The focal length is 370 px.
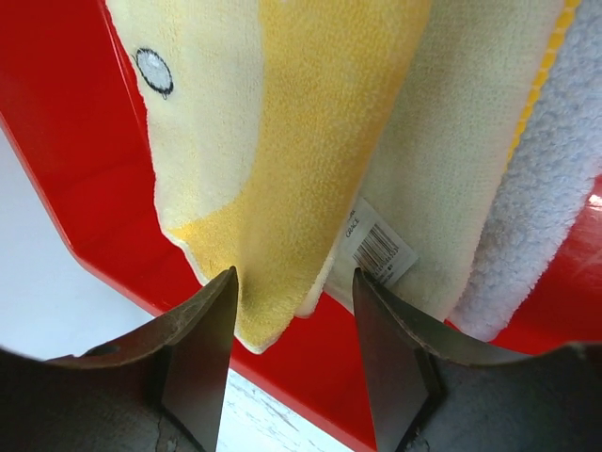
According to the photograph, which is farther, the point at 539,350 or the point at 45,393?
the point at 539,350

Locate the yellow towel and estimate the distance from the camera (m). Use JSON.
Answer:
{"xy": [310, 141], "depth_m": 0.103}

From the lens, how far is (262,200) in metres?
0.127

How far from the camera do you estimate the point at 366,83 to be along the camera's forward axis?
8.8cm

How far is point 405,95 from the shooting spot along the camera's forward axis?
0.099 metres

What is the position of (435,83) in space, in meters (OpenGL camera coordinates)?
(0.034, 0.036, -0.092)

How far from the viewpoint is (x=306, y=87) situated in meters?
0.097

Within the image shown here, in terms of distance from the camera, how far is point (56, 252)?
1.106 ft

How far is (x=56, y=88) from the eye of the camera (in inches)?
8.33

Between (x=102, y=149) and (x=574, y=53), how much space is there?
248 mm

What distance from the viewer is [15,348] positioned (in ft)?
1.170

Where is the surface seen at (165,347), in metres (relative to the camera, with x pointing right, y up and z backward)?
(-0.027, -0.024, -0.075)

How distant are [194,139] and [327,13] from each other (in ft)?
0.261

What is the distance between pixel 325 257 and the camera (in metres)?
0.126

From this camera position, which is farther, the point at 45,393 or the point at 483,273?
the point at 483,273

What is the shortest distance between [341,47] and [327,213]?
47 mm

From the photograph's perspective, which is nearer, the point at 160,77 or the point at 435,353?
the point at 435,353

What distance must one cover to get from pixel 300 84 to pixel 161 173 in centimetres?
10.0
